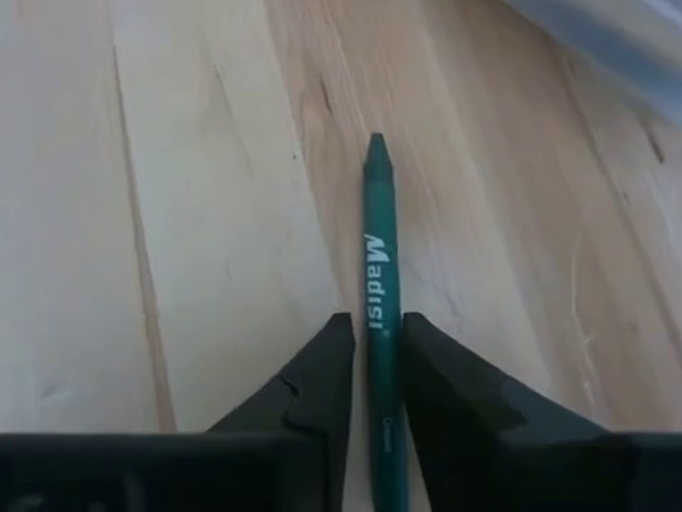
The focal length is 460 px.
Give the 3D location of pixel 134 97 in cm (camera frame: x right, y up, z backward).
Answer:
(-4.4, 3.4, -9.8)

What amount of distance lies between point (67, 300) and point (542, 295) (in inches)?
3.76

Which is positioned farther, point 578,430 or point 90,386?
point 90,386

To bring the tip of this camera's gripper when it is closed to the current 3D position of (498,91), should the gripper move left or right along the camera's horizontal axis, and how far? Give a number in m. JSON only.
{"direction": "right", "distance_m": 0.026}

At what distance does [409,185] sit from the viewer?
92mm

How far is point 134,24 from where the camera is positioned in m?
0.101

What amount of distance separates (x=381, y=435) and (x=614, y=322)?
0.157 ft

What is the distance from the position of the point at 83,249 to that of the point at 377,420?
67 millimetres

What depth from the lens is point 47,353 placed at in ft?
0.291

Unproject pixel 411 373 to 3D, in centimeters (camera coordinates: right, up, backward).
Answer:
(1.4, -2.3, -9.1)

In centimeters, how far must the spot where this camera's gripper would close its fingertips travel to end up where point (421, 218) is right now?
3.3

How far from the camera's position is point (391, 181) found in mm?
90

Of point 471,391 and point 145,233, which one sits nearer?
point 471,391

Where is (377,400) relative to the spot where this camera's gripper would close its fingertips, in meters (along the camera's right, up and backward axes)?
(-0.002, -0.007, 0.025)

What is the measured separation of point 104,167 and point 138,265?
23 mm

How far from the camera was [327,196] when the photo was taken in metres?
0.090

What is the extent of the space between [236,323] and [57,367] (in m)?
0.038

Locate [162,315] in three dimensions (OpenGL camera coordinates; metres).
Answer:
(-0.033, -0.011, -0.084)

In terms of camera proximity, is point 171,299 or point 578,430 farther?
point 171,299

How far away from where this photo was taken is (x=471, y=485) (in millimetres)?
67

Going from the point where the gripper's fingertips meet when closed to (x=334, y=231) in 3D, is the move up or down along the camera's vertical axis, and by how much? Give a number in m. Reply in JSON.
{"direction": "up", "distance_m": 0.024}

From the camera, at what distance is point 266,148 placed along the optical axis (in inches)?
3.69

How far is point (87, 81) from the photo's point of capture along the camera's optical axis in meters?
0.098

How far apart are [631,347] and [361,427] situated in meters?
0.052

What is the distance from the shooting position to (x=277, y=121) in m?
0.096
